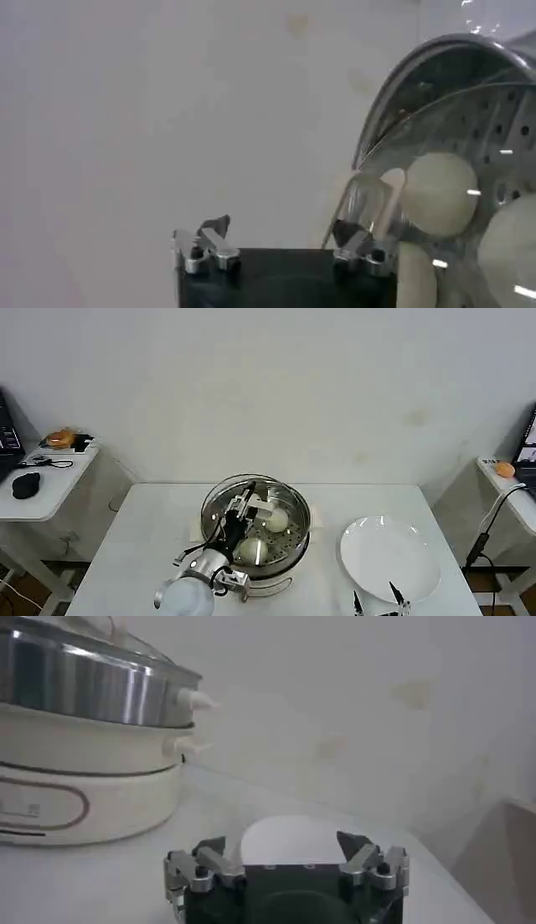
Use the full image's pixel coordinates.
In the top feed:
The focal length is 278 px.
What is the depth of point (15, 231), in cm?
56.2
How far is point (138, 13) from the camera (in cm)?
71.6
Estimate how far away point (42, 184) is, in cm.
58.9
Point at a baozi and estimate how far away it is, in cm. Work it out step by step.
Pixel: (440, 192)
Edge pixels: (430, 235), (449, 152)
Size in the image = sqrt((449 - 430)^2 + (235 - 152)^2) = 85 px
Physical size ≈ 7.6 cm
Distance from the camera = focal length * physical size / size in the image = 278 * 7.6 / 85 = 24.9 cm
